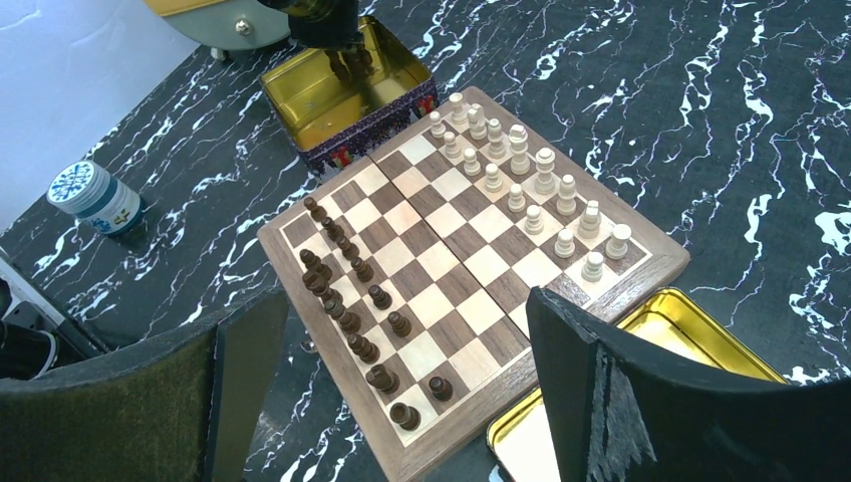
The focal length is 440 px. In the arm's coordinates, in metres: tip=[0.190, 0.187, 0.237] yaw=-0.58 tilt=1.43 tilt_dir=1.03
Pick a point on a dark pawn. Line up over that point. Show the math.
Dark pawn: pixel (402, 412)
Spot straight below the gripper: (483, 408)
Offset right in the picture ≈ -0.052 m
Offset up in the picture ≈ -0.004 m
Picture right, in the arm's axes = (cos(yaw), sin(yaw)) = (cos(-0.58), sin(-0.58)) = (0.836, -0.548)
Picture up, in the arm's axes = (-sin(yaw), cos(yaw)) = (0.548, 0.836)
Move = offset right × picture right + offset up × picture up = -0.052 × (0.836, -0.548) + (-0.004) × (0.548, 0.836) = (-0.046, 0.025) m
Target = tip + move = (0.190, 0.187) + (-0.046, 0.025) = (0.144, 0.212) m
Distance to move = √((-0.046)² + 0.025²) = 0.052 m
Lined up before the move (within 0.02 m)? 0.052 ≥ 0.02, so no
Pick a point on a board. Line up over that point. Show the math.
Board: pixel (465, 345)
Spot straight below the gripper: (483, 408)
Offset right in the picture ≈ -0.010 m
Offset up in the picture ≈ 0.047 m
Picture right, in the arm's axes = (cos(yaw), sin(yaw)) = (cos(-0.58), sin(-0.58)) = (0.836, -0.548)
Picture up, in the arm's axes = (-sin(yaw), cos(yaw)) = (0.548, 0.836)
Move = offset right × picture right + offset up × picture up = -0.010 × (0.836, -0.548) + 0.047 × (0.548, 0.836) = (0.017, 0.045) m
Target = tip + move = (0.190, 0.187) + (0.017, 0.045) = (0.207, 0.232) m
Distance to move = √(0.017² + 0.045²) = 0.048 m
Lined up before the move (within 0.02 m)? 0.048 ≥ 0.02, so no
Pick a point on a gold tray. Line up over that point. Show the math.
Gold tray: pixel (668, 321)
Spot straight below the gripper: (483, 408)
Offset right in the picture ≈ 0.145 m
Offset up in the picture ≈ 0.058 m
Picture right, in the arm's axes = (cos(yaw), sin(yaw)) = (cos(-0.58), sin(-0.58)) = (0.836, -0.548)
Picture up, in the arm's axes = (-sin(yaw), cos(yaw)) = (0.548, 0.836)
Move = offset right × picture right + offset up × picture up = 0.145 × (0.836, -0.548) + 0.058 × (0.548, 0.836) = (0.153, -0.031) m
Target = tip + move = (0.190, 0.187) + (0.153, -0.031) = (0.343, 0.156) m
Distance to move = √(0.153² + (-0.031)²) = 0.156 m
Lined up before the move (within 0.02 m)? 0.156 ≥ 0.02, so no
